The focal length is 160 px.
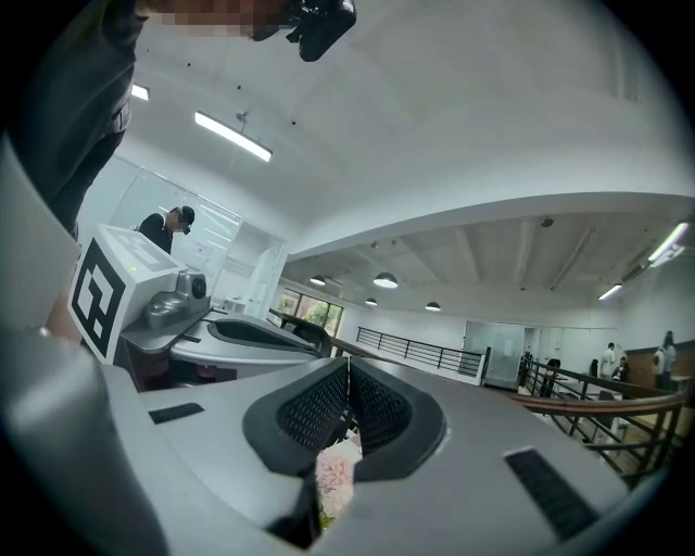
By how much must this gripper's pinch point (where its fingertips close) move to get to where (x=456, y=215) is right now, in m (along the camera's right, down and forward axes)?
(0.893, -0.555, 1.057)

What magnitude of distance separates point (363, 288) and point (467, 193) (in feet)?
19.052

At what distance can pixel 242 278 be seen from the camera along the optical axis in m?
3.496

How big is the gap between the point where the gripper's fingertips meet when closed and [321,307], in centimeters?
663.3

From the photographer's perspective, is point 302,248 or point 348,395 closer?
point 348,395

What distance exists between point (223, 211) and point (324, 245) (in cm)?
224.2

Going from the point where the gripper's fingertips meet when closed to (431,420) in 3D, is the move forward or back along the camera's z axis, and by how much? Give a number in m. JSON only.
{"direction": "back", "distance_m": 0.062}

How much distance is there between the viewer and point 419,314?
21.854 ft

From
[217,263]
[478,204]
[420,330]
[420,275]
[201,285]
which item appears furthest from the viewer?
[420,330]

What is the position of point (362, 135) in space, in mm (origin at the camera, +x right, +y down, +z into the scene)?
(202, -2176, 2058)

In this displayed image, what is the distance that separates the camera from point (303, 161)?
2.705 meters

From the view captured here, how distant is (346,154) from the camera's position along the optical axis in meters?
2.448

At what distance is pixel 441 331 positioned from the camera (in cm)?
590.7

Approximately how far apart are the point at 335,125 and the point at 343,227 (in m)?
1.674

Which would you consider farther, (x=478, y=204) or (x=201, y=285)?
(x=478, y=204)

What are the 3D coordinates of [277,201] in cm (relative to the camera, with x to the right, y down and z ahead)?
(-158.2, -166.1, 327.2)

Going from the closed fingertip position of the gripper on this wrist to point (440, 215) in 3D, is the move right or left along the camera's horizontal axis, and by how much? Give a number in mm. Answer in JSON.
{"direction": "right", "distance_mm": 779}

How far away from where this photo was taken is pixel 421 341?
20.266ft

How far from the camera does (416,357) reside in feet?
19.912

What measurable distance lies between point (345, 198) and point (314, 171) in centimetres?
107.2

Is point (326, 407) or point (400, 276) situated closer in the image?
point (326, 407)

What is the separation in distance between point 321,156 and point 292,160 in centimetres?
63.2

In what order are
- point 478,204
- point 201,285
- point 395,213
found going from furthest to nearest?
point 395,213 > point 478,204 > point 201,285

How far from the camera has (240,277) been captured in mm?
3476

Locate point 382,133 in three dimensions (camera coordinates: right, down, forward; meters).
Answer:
(0.498, -2.118, 1.936)

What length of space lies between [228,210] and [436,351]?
25.661 ft

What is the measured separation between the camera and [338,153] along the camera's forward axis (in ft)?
8.035
